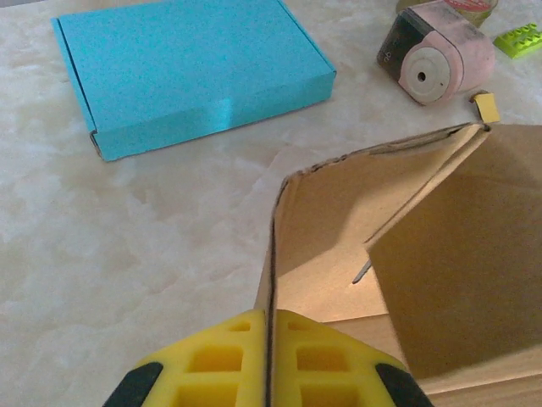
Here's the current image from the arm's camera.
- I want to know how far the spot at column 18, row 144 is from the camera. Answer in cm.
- About 24 cm from the camera.
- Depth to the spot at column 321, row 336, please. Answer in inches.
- About 3 in from the camera.
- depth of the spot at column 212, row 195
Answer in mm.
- 241 mm or so.
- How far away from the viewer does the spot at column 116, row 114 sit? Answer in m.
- The depth is 0.23 m.
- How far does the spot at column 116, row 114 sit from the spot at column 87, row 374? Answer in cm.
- I get 16 cm.
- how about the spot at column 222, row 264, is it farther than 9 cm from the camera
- yep
